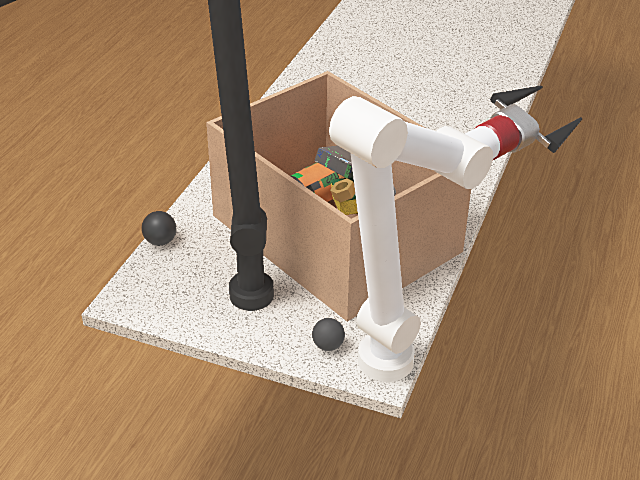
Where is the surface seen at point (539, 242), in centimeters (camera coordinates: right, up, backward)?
(64.4, -0.7, -294.0)

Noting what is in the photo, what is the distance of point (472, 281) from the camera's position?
280.2cm

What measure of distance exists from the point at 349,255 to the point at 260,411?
2.843 ft

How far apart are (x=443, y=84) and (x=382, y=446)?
87.4cm

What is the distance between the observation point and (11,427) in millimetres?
2378

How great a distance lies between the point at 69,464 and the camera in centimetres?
229.5

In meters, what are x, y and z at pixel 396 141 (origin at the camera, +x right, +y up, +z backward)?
(0.102, 0.131, -1.331)

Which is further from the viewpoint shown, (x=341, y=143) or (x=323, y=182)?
(x=323, y=182)

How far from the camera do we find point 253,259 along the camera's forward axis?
1.73m

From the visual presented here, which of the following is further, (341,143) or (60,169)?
(60,169)

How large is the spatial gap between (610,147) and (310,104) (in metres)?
1.64

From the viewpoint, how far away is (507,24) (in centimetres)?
266.1

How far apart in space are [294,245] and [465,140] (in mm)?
428

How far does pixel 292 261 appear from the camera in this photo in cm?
183.2

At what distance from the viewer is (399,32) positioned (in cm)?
261.9

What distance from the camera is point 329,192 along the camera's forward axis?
6.527 feet

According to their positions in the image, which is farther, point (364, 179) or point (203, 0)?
point (203, 0)

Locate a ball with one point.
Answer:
(328,334)
